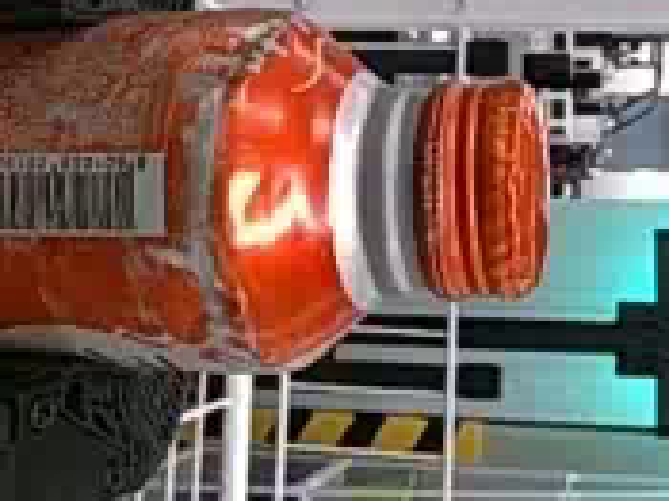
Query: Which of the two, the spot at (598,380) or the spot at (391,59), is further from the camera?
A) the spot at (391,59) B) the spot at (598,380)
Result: B
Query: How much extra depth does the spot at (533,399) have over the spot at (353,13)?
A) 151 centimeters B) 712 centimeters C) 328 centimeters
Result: A
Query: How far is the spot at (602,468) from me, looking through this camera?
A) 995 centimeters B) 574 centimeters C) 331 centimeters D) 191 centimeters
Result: D
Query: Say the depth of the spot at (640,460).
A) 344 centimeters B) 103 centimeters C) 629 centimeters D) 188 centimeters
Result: D
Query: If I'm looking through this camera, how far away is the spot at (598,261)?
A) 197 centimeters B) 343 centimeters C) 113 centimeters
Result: A
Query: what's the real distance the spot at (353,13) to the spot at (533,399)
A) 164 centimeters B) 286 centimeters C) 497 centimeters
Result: A
